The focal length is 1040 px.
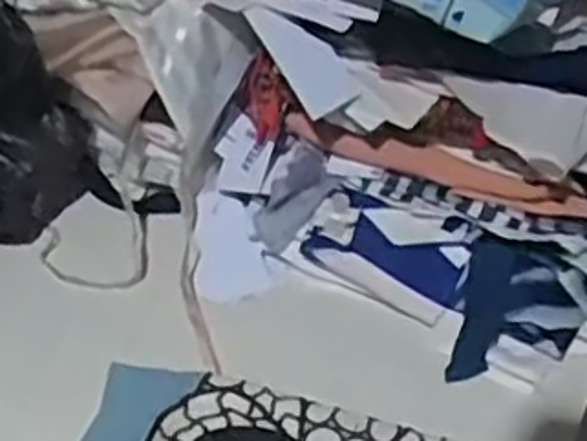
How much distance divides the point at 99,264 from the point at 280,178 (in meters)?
0.129

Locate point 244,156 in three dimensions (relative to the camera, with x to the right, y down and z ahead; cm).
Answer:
(-2.9, -3.8, 62.7)

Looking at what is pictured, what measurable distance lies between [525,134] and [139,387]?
24.6cm

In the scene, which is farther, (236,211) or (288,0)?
(236,211)

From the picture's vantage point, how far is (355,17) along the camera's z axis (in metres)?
0.552

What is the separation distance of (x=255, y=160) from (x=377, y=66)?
10.0 centimetres

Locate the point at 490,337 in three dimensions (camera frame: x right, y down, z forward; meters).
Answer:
(0.110, 0.065, 0.572)

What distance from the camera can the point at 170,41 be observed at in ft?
1.970

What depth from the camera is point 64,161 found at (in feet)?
2.181

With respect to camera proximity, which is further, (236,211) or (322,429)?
(236,211)

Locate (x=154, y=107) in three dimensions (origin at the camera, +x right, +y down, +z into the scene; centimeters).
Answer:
(-8.1, -6.7, 62.1)

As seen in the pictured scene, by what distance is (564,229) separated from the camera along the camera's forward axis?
22.81 inches

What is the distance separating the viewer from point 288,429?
1.714ft

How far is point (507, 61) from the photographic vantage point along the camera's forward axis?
1.745 ft

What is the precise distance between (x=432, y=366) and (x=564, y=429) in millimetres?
79

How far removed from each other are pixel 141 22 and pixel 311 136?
0.119m

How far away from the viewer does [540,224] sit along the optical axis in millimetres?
580

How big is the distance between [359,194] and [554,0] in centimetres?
18.6

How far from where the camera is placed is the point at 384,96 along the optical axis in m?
0.581

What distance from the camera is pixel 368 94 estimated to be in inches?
22.85

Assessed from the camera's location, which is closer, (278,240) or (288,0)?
(288,0)
